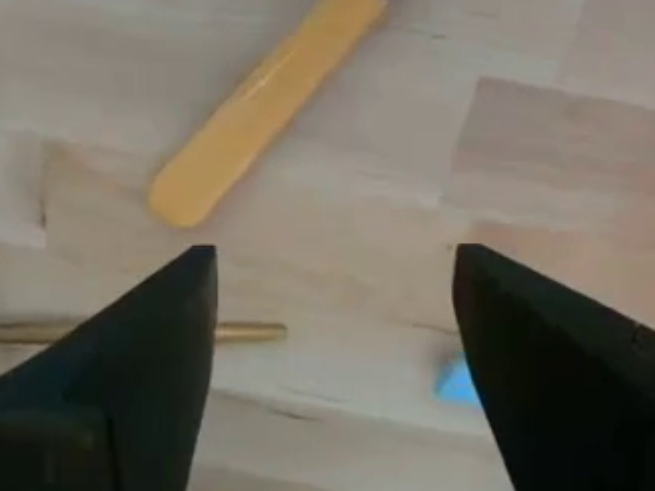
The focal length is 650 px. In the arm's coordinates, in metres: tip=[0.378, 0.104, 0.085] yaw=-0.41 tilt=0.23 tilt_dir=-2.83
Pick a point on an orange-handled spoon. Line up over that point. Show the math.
Orange-handled spoon: at (314, 74)
Where the gripper would land: (379, 89)
Gap right in the image ≈ -0.018 m
Gap up in the image ≈ 0.006 m
Image right, in the arm's axes = (cos(yaw), sin(yaw)) = (cos(-0.41), sin(-0.41)) = (0.917, -0.399)
Image up, in the arm's axes = (-sin(yaw), cos(yaw)) = (0.399, 0.917)
Move = gap right × image right + gap up × image up = -0.018 × (0.917, -0.399) + 0.006 × (0.399, 0.917) = (-0.014, 0.013) m
Goal = tip + move = (0.378, 0.104) + (-0.014, 0.013) = (0.364, 0.117) m
Length of the move = √((-0.014)² + 0.013²) = 0.019 m
Already lined up (within 0.02 m)? 0.019 < 0.02, so yes
